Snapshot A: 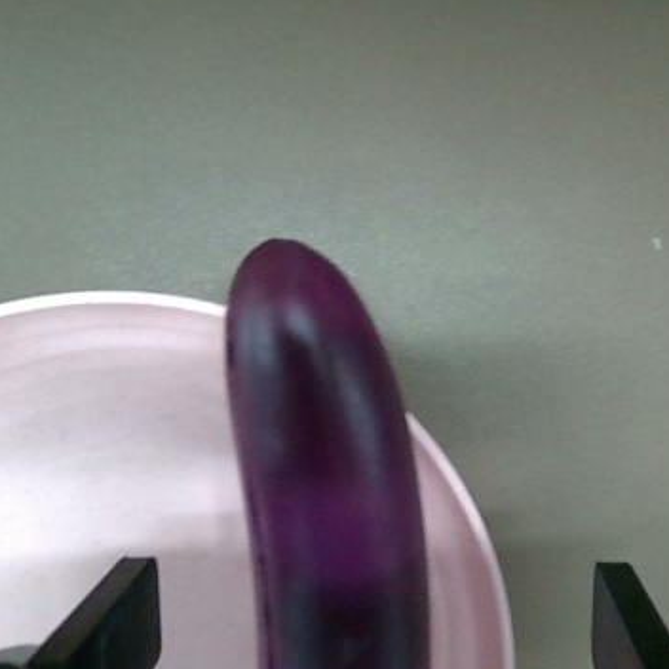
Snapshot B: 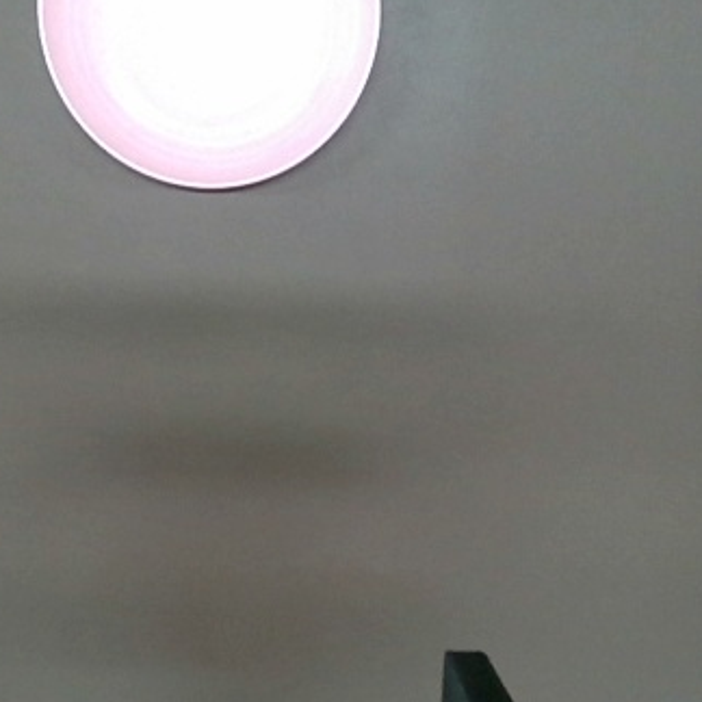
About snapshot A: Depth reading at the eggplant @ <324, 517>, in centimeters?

15

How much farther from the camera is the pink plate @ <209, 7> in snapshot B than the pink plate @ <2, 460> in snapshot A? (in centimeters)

31

